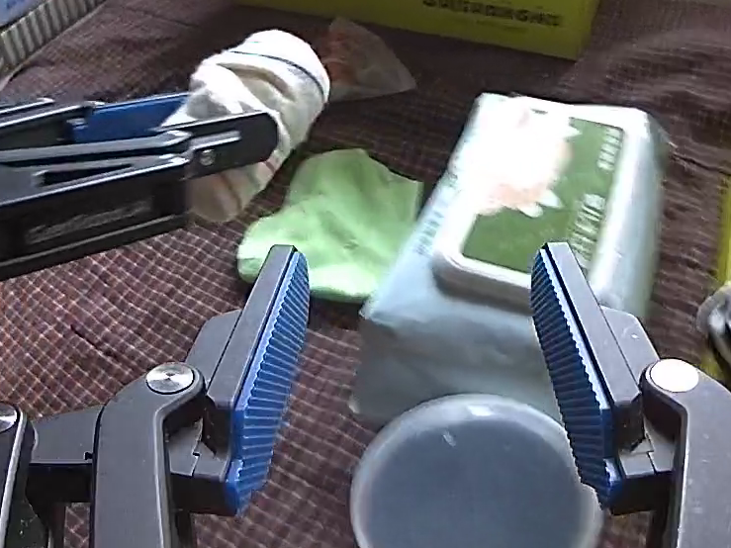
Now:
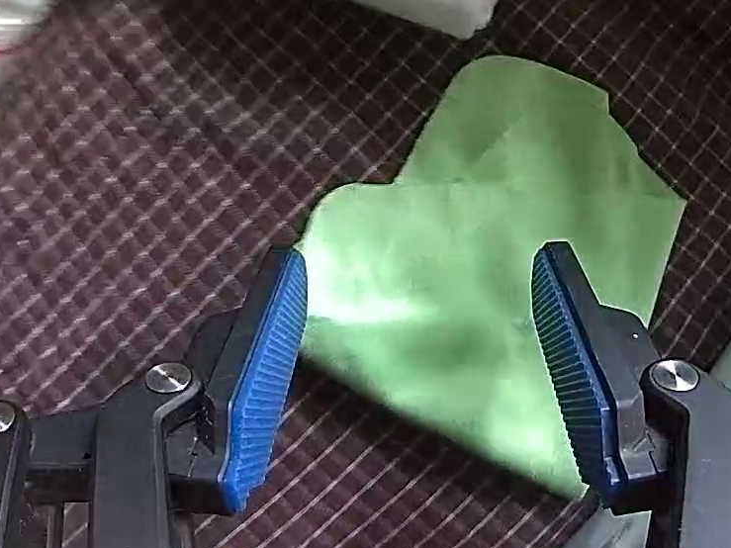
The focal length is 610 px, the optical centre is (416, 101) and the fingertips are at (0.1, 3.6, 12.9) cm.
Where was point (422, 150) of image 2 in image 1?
[288, 197]
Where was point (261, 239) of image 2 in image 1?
[224, 250]
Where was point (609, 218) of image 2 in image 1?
[381, 197]
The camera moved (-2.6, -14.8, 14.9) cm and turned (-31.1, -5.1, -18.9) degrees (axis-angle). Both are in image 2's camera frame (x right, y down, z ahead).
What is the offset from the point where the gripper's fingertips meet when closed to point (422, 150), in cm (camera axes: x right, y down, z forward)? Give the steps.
Same point in image 1: (288, 197)
Lens distortion: small
Corrected for the turn = (288, 197) rotated by (31.1, 5.1, 18.9) degrees = (368, -183)
Disparity in y = -183 - 150 = -333 px
Pixels from centre = -183 - 101 = -284 px
Depth = (focal length * move down - pixels from centre * move ahead) / disparity = (610 * (-14.8) - (-284) * 14.9) / (-333) = (-9028 - (-4231.6)) / (-333) = -4796.4 / (-333) = 14.4 cm
Right of the camera = (x - centre x) * depth / focal length = (422 - 416) * 14.4 / 610 = 0.1 cm
Down from the camera = (y - centre y) * depth / focal length = (150 - 101) * 14.4 / 610 = 1.2 cm
Offset = (right, down, depth) - fingertips = (0.1, 1.2, 14.4) - (0.1, 3.6, 12.9) = (0.0, -2.4, 1.5) cm
Between the fingers? no
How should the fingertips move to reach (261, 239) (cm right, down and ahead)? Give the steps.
Same point in image 1: (224, 250)
Lens distortion: small
Corrected for the turn = (224, 250) rotated by (31.1, 5.1, 18.9) degrees = (293, -148)
Disparity in y = -148 - 239 = -387 px
Pixels from centre = -148 - 101 = -249 px
Depth = (focal length * move down - pixels from centre * move ahead) / disparity = (610 * (-14.8) - (-249) * 14.9) / (-387) = (-9028 - (-3710.1)) / (-387) = -5317.9 / (-387) = 13.7 cm
Right of the camera: about -3.6 cm
Down from the camera: about 3.2 cm
Offset = (right, down, depth) - fingertips = (-3.6, 3.2, 13.7) - (0.1, 3.6, 12.9) = (-3.7, -0.4, 0.8) cm
Between the fingers? maybe
